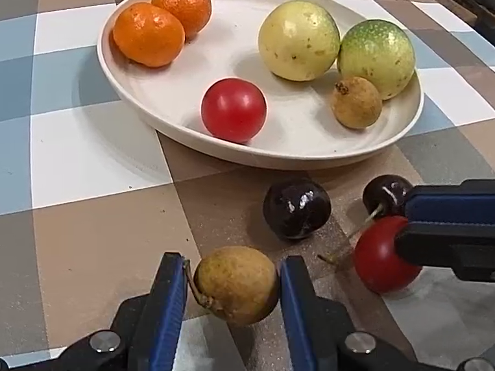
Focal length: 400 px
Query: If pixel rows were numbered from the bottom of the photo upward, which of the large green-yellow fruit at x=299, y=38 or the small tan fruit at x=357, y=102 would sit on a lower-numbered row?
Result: the small tan fruit
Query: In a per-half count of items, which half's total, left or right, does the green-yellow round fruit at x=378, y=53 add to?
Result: right
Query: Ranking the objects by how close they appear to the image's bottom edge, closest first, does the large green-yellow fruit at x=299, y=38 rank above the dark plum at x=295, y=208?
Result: no
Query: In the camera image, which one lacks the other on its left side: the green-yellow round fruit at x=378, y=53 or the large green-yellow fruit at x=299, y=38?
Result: the large green-yellow fruit
